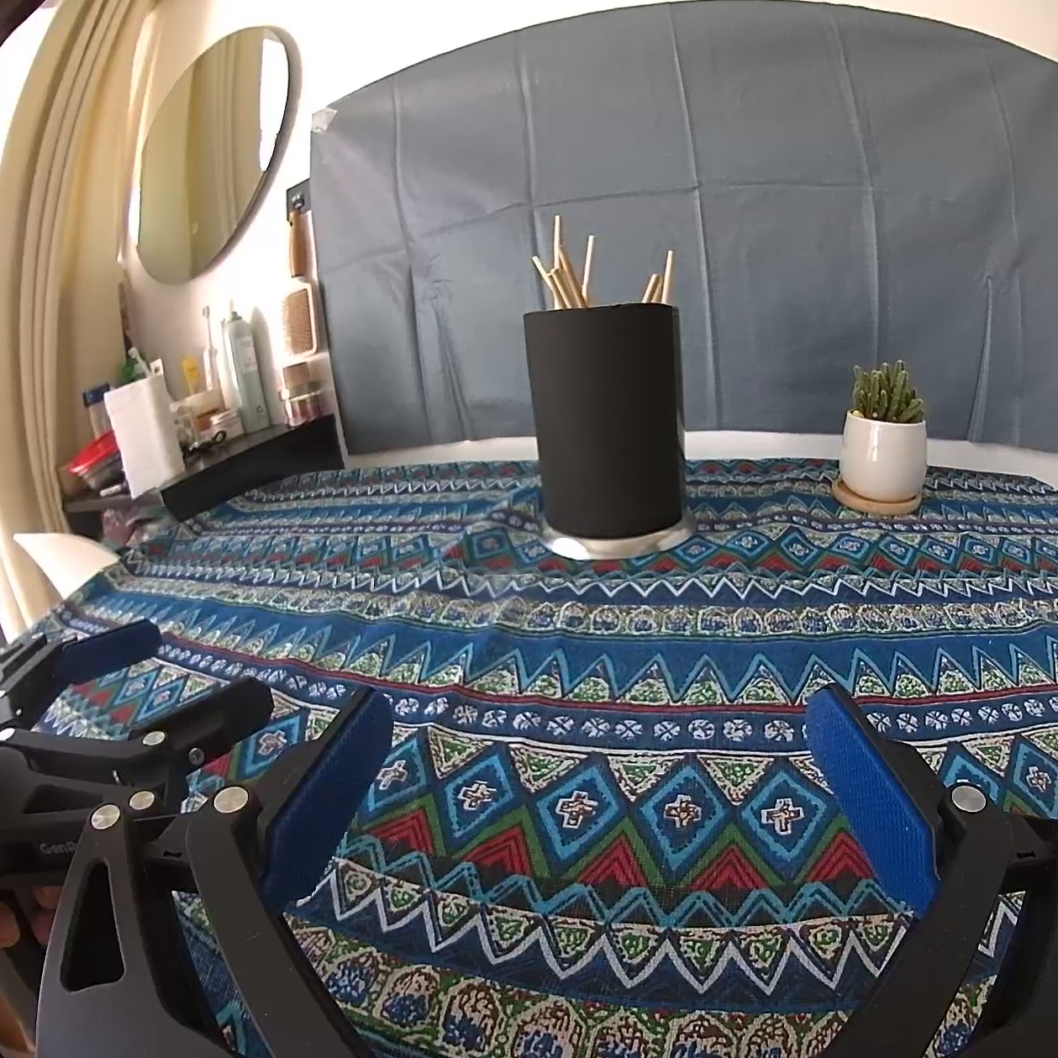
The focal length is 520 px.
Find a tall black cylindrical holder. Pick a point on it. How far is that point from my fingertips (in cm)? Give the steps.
Where the fingertips would meet: pixel (597, 687), depth ≈ 12.9 cm
Tall black cylindrical holder: pixel (605, 371), depth ≈ 30.5 cm
Ahead = object depth - fingertip depth = 30.5 - 12.9 = 17.6 cm
Right of the fingertips ≈ 0.6 cm
Down from the fingertips ≈ -14.3 cm
Straight-line distance = sqrt(ahead^2 + right^2 + down^2) = sqrt(17.6^2 + 0.6^2 + (-14.3)^2) = 22.7 cm
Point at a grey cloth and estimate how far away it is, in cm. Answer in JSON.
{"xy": [857, 184], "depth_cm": 44.1}
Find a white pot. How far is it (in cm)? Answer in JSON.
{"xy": [881, 454], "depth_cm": 36.5}
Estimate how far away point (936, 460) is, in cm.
55.4
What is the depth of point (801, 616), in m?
0.263
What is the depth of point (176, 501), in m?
0.487
